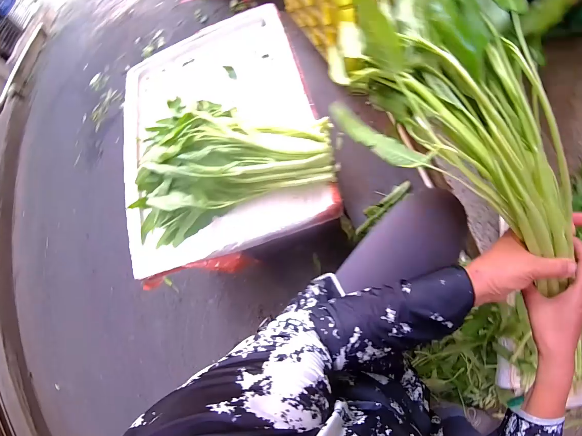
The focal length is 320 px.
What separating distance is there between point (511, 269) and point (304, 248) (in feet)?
2.294

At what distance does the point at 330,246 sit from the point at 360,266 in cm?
51.8

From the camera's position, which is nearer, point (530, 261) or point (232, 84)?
point (530, 261)

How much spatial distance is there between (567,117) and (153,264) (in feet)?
3.838

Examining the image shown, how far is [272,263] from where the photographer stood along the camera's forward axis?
921mm

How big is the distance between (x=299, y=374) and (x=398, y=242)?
22.6cm

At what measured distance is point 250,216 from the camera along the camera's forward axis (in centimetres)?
59.1

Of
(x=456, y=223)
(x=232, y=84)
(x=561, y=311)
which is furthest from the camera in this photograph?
(x=232, y=84)

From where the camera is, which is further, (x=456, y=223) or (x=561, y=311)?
(x=456, y=223)

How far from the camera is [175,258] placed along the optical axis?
595 mm

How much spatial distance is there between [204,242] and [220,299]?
0.414m

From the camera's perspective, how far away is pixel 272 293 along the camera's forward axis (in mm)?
925

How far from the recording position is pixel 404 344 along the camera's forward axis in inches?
11.76

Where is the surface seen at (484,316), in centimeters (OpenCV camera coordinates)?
(42.2, 22.2, 57.8)

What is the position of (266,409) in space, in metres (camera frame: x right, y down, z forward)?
(-0.020, 0.119, 0.172)

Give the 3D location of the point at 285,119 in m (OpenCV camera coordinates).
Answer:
(-0.014, -0.182, 0.568)

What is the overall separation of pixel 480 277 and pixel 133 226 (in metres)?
0.643

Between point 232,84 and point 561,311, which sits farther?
point 232,84

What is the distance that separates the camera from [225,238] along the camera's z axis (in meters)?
0.577

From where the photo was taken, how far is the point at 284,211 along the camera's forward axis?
1.885ft

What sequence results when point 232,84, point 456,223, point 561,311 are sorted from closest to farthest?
point 561,311, point 456,223, point 232,84

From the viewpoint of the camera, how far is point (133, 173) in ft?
2.157

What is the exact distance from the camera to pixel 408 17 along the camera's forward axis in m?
0.221
